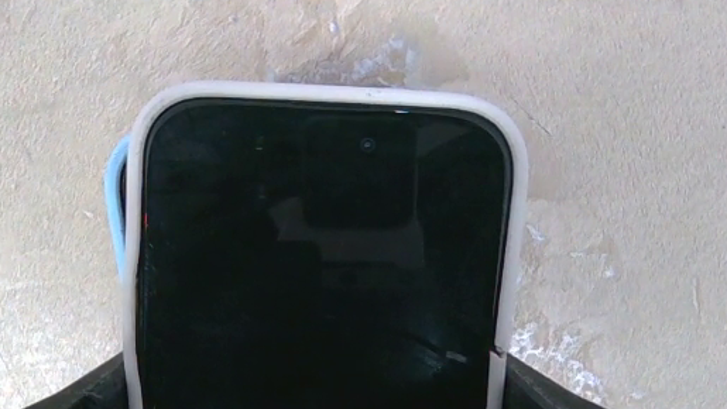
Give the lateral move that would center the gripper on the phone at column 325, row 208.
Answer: Right by 2 millimeters
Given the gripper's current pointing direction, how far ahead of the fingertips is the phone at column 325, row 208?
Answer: 6 millimeters
